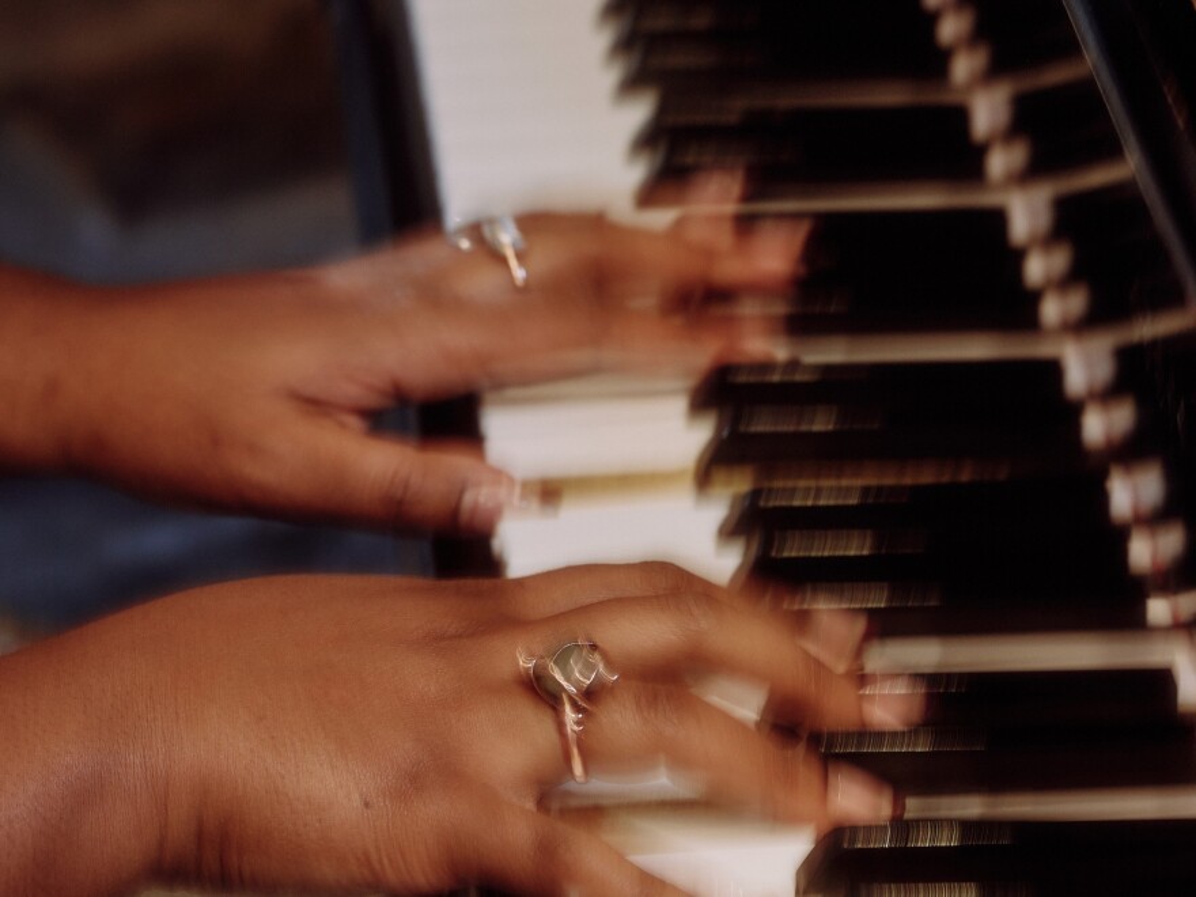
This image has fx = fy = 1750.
The overall length of the silver ring at <570, 691> works out to 2.5 cm.
The silver ring at <570, 691> sits 31.2 cm from the camera.
The white piano key at <623, 536> sits 34.5 cm from the camera.
